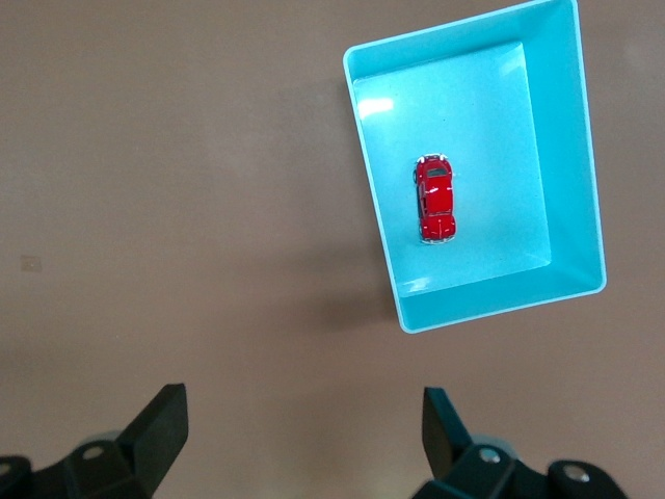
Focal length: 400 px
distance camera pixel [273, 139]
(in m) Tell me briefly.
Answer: The distance from the camera to pixel [273, 139] is 0.524m.
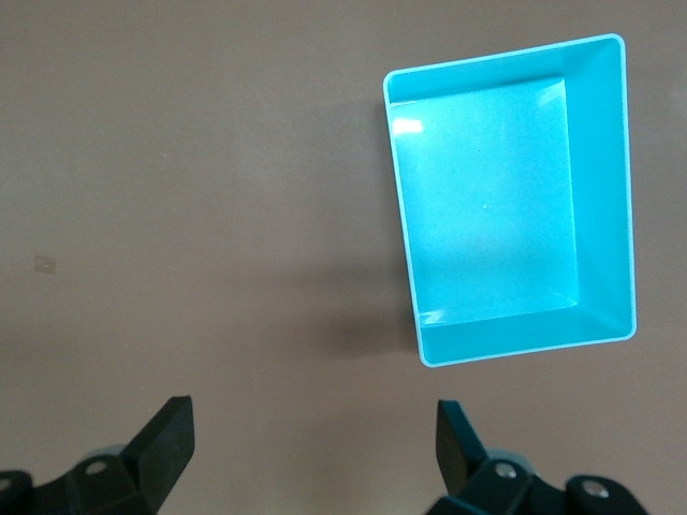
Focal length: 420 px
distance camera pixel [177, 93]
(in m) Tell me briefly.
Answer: The distance from the camera to pixel [177, 93] is 0.520m.
